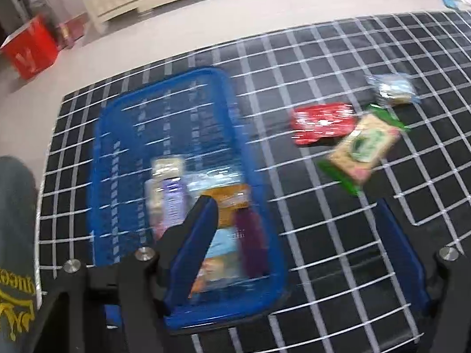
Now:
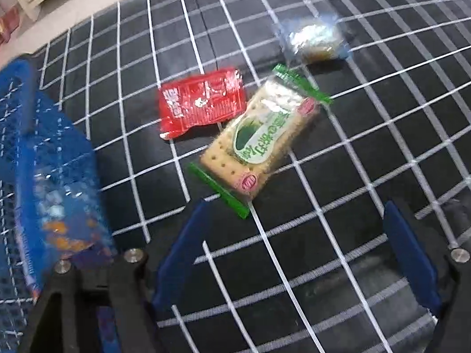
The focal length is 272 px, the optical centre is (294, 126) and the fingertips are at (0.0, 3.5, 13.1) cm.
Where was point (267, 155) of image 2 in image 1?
[371, 158]
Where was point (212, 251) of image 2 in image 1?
[334, 216]
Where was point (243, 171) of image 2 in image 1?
[357, 167]
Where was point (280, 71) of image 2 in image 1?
[374, 108]
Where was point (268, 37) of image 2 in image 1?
[363, 85]
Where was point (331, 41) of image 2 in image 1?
[408, 92]
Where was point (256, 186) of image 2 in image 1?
[365, 176]
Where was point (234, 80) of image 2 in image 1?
[347, 111]
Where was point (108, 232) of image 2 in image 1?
[264, 200]
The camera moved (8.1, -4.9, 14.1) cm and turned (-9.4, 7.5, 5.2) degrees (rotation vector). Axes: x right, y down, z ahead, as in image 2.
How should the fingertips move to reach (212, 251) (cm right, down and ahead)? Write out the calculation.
Match in image 1: (334, 216)
Lens distortion: too large to triangulate
Depth by eye ≈ 20.4 cm
Right of the camera ≈ -7.0 cm
Down from the camera ≈ 10.5 cm
Offset = (right, down, depth) − fingertips = (-7.0, 10.5, 20.4) − (0.0, 3.5, 13.1) = (-7.0, 7.0, 7.3) cm
Between the fingers? no
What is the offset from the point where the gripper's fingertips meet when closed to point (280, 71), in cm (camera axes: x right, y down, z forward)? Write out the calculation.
Match in image 1: (374, 108)
Lens distortion: too large to triangulate
Depth by eye ≈ 27.2 cm
Right of the camera = (x − centre x) × depth ÷ focal length = (280 − 294) × 27.2 ÷ 272 = -1.4 cm
Down from the camera = (y − centre y) × depth ÷ focal length = (71 − 126) × 27.2 ÷ 272 = -5.5 cm
Offset = (right, down, depth) − fingertips = (-1.4, -5.5, 27.2) − (0.0, 3.5, 13.1) = (-1.4, -9.0, 14.1) cm
Between the fingers? no
